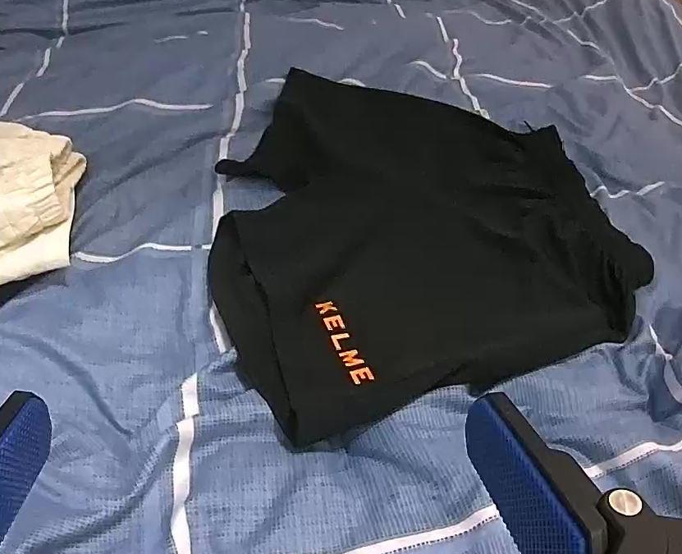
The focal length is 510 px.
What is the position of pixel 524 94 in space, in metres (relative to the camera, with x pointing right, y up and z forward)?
(0.260, 0.244, 0.634)

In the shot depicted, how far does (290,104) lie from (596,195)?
0.34 metres

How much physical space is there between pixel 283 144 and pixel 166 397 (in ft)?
1.01

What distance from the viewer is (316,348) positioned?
0.28m

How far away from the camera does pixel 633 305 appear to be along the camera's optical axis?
1.048 ft

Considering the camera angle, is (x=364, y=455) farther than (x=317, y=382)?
No

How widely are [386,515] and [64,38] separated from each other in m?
0.89

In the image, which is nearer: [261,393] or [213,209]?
[261,393]

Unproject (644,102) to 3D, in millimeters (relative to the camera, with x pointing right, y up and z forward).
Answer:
(496, 263, 664)

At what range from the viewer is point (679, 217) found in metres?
0.42

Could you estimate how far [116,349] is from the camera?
0.28 metres

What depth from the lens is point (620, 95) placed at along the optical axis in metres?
0.66

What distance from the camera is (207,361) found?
11.03 inches

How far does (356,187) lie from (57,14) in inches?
28.18

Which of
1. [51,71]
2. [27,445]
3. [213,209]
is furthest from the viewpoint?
[51,71]

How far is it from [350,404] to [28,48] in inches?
32.12

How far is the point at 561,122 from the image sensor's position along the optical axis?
0.58 m

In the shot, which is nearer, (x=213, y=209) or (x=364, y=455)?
(x=364, y=455)

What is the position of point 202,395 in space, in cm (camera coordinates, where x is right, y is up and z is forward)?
(-7.3, -6.4, 25.7)

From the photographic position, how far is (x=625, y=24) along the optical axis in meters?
0.84

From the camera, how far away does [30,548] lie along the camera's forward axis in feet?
0.53

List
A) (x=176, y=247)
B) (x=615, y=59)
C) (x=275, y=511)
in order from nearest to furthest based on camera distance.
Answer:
(x=275, y=511)
(x=176, y=247)
(x=615, y=59)

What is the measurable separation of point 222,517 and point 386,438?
85mm
